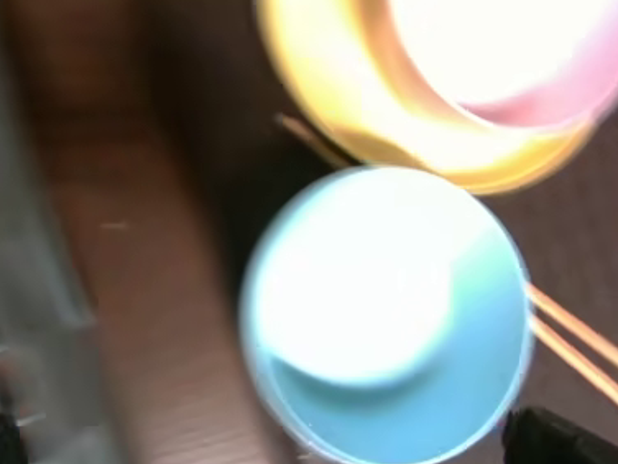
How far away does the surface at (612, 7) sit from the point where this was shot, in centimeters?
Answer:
26.0 cm from the camera.
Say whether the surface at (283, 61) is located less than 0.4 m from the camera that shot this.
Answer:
yes
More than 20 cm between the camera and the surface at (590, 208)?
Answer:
yes
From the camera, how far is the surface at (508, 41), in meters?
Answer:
Maybe 0.290 m.
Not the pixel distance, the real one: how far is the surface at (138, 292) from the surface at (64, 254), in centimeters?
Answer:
Roughly 3.7 cm in a straight line.
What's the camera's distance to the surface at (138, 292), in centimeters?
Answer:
Depth: 23.7 cm.
